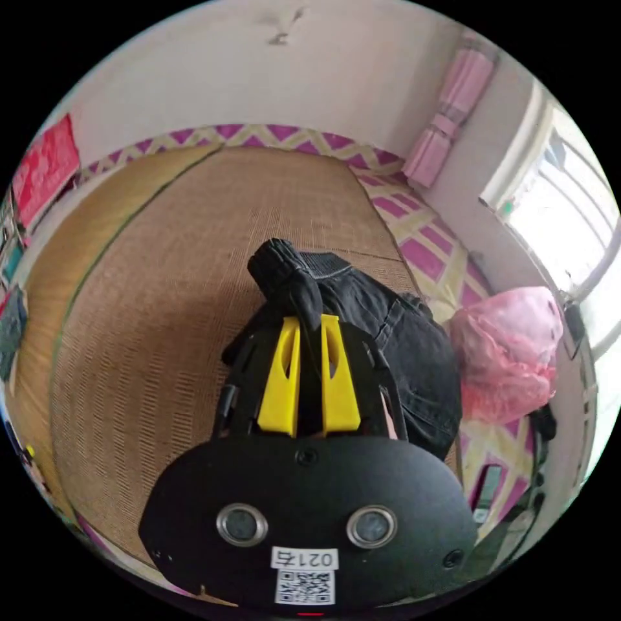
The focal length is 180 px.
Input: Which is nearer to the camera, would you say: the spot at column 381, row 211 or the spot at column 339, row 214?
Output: the spot at column 339, row 214
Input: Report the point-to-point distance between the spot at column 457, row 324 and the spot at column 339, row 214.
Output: About 21.0 inches, straight-line.
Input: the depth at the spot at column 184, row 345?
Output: Roughly 11.0 inches from the viewpoint.
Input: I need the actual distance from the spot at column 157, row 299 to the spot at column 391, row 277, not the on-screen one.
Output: Roughly 23.1 inches.
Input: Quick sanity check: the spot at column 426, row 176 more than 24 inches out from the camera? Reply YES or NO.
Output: YES
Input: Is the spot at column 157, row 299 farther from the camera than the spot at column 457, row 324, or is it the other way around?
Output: The spot at column 457, row 324 lies farther out.
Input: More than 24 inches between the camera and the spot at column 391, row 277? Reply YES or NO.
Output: NO
